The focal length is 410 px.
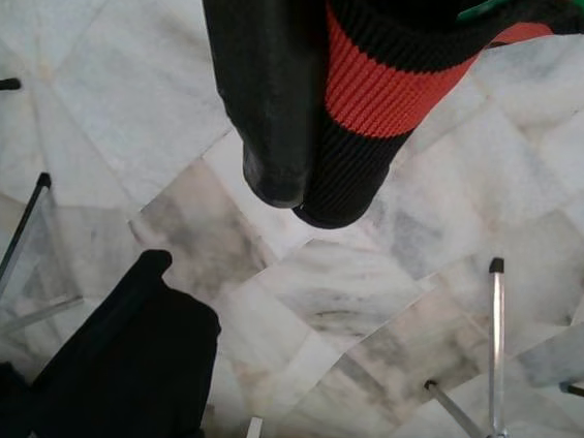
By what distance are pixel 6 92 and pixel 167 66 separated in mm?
383

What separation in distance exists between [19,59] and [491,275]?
1.08 meters

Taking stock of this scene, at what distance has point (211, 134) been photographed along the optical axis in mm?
844

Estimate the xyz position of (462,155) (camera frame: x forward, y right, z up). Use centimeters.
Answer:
(78.2, 32.2, 12.0)

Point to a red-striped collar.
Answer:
[373,98]

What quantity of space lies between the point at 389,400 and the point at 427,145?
2.622ft

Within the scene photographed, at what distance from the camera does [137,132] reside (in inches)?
34.25

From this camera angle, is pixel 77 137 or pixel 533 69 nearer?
pixel 533 69

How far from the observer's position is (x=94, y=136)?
892 mm

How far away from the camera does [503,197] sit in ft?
2.66

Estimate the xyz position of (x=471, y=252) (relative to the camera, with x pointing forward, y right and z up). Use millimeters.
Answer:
(884, 384, -72)

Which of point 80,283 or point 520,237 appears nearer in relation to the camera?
point 520,237

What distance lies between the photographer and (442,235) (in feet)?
2.87

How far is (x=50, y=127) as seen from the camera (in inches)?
35.36

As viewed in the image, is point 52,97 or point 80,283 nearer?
point 52,97

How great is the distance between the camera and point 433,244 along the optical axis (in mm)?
890

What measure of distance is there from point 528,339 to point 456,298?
209 mm

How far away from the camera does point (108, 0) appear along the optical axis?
29.38 inches
